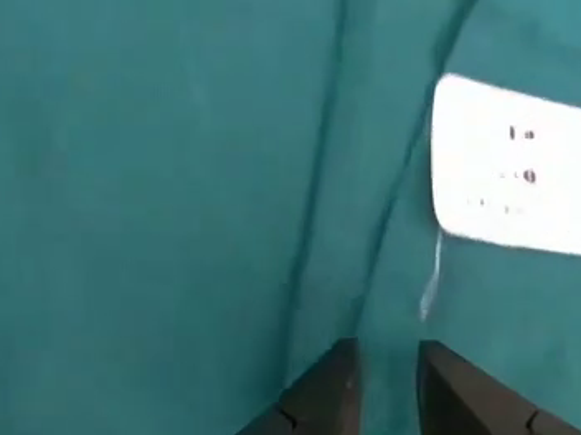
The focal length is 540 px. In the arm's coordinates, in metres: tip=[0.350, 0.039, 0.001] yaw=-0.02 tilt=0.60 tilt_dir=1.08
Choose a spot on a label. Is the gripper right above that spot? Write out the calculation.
Label: at (515, 163)
Going straight down, the gripper lands at: (369, 363)
Offset right in the picture: about 0.039 m
Offset up in the picture: about 0.050 m
Picture right, in the arm's axes = (cos(yaw), sin(yaw)) = (cos(-0.02), sin(-0.02)) = (1.000, -0.020)
Picture up, in the arm's axes = (-sin(yaw), cos(yaw)) = (0.020, 1.000)
Move = offset right * picture right + offset up * picture up = 0.039 * (1.000, -0.020) + 0.050 * (0.020, 1.000) = (0.040, 0.049) m
New position = tip + move = (0.350, 0.039) + (0.040, 0.049) = (0.390, 0.088) m
Length of the move = sqrt(0.040^2 + 0.049^2) = 0.063 m
Lined up (within 0.02 m)? 0.063 >= 0.02, so no
